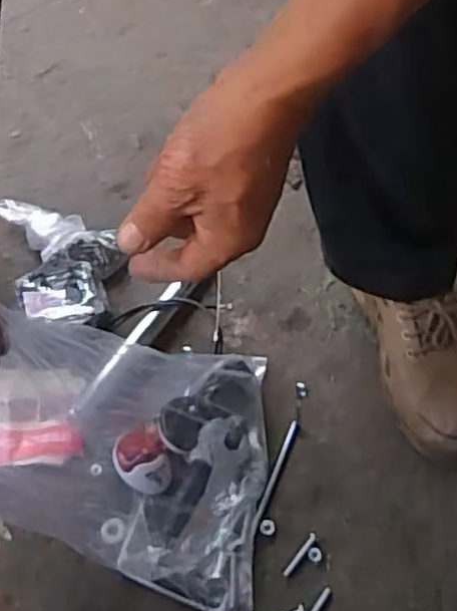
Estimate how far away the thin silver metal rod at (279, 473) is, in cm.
63.4
